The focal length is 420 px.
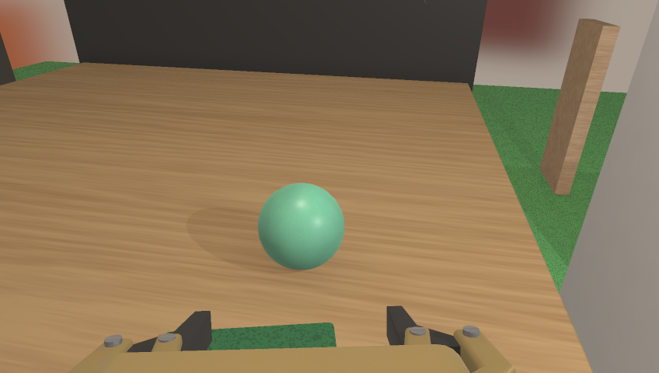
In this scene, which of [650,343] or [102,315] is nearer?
[102,315]

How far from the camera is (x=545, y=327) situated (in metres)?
0.28

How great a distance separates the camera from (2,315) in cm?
28.5

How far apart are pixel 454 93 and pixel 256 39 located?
17.44 inches

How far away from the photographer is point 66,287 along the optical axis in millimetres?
310

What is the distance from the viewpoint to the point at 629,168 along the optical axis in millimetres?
821

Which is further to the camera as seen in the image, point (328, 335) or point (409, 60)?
point (409, 60)

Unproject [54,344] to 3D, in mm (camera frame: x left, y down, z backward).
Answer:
(172, 99, -264)

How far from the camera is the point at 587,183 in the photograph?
2450mm

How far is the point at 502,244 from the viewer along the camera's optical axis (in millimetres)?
366

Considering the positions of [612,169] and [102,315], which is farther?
[612,169]

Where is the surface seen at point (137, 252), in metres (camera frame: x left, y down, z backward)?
(0.158, 0.055, -0.349)

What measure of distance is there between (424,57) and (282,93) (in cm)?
31.4

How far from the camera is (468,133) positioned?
0.61 m

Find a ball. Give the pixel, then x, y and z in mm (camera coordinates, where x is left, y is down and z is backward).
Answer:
(301, 226), at (20, 28, -293)

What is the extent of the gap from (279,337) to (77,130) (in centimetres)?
52.5

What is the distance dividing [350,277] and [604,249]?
2.626 ft

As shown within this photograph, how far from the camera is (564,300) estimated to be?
1.06 meters
